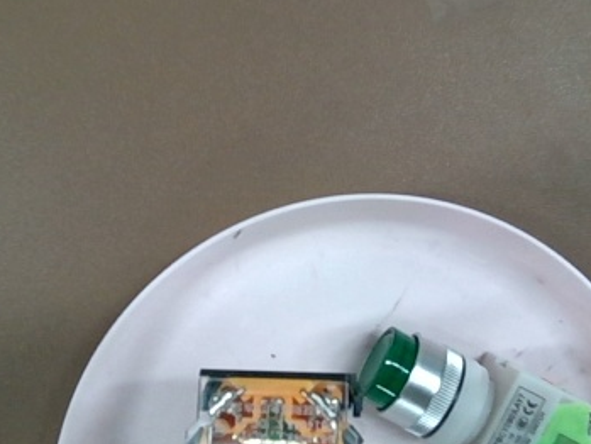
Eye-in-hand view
Tell me the distance from the viewpoint to the point at (12,122). 7.9 in
Guess how far the plate near (258,287) is from the lens. 7.8 in
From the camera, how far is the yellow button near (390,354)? This image doesn't seem to have a yellow button in it.
